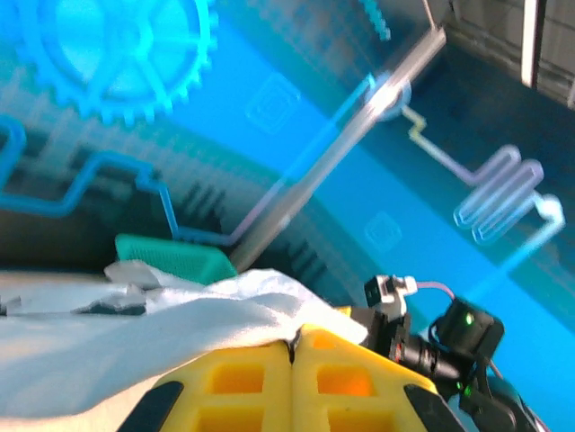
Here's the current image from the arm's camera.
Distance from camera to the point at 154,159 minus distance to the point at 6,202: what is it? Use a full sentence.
The front-to-back separation from the point at 6,202 back to the point at 154,159 is 11.6 cm.
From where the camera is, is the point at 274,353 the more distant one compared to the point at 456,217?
no
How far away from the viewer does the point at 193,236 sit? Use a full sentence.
Looking through the camera, the point at 193,236 is about 92.5 cm away.
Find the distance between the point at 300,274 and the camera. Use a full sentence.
The camera is separated from the point at 300,274 by 100.4 cm.
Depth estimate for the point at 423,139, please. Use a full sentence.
The z-distance from the camera to the point at 423,139 is 87.5 cm.
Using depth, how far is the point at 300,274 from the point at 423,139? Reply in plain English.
Straight-line distance, the point at 300,274 to the point at 423,139: 48.8 cm.
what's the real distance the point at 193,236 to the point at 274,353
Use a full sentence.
From the point at 193,236 to the point at 274,353 it is 88.7 cm.
